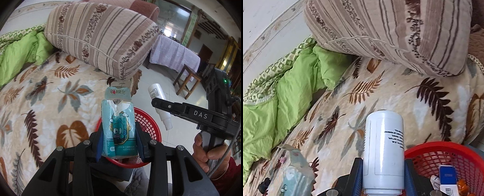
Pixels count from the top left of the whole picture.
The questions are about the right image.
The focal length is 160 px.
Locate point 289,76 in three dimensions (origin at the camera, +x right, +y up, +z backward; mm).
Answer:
(-431, 131, -873)

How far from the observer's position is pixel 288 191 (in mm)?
127

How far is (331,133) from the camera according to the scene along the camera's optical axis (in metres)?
0.497

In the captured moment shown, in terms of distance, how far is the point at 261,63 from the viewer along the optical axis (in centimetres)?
99.9

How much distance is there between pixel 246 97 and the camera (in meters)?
0.891

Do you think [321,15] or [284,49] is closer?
[321,15]

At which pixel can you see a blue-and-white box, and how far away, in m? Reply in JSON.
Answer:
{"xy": [447, 179], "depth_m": 0.206}

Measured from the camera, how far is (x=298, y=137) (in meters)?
0.680

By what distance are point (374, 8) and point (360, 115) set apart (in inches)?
11.14

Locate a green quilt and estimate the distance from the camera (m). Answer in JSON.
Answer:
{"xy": [279, 101], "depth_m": 0.840}

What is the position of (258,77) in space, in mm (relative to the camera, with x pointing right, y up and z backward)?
(-718, 164, -939)

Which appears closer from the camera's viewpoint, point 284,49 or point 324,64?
point 324,64

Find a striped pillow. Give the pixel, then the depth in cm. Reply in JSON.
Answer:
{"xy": [398, 3], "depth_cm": 25.3}

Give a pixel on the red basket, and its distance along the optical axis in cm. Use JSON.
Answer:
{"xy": [477, 162], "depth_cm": 16.7}

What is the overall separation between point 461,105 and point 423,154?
0.144m

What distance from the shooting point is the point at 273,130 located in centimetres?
79.3

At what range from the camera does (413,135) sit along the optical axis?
0.985 ft

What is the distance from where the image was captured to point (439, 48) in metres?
0.256

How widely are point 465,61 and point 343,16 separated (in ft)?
1.261

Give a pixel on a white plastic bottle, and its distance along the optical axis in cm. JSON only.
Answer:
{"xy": [383, 151], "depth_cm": 10.2}

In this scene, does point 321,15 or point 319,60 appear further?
point 319,60

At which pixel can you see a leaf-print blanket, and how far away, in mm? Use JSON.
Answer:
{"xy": [385, 95], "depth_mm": 445}

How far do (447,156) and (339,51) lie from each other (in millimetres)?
710
